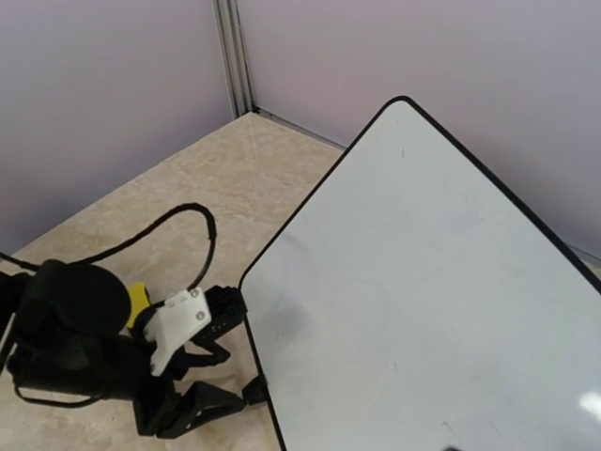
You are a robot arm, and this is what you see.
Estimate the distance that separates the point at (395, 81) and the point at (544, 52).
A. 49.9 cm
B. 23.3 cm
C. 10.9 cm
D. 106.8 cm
B. 23.3 cm

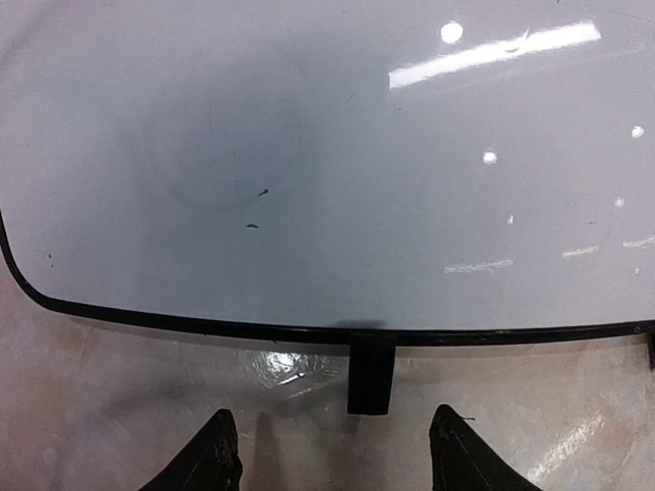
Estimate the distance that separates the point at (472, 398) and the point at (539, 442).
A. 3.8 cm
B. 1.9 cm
A. 3.8 cm

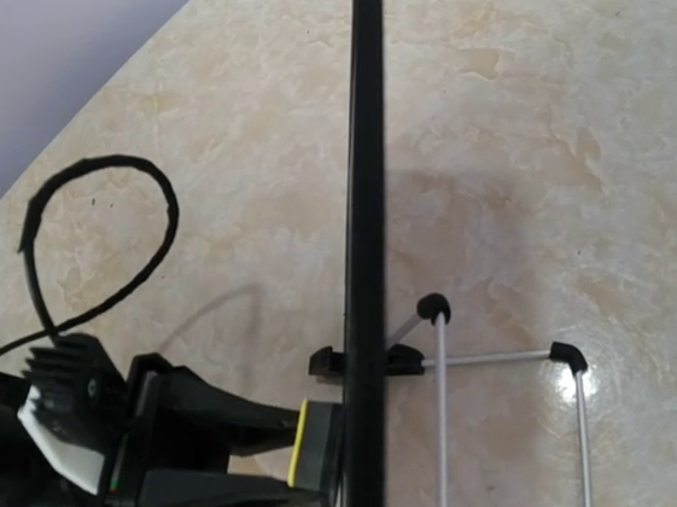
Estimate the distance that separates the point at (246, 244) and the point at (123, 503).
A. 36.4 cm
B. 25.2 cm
B. 25.2 cm

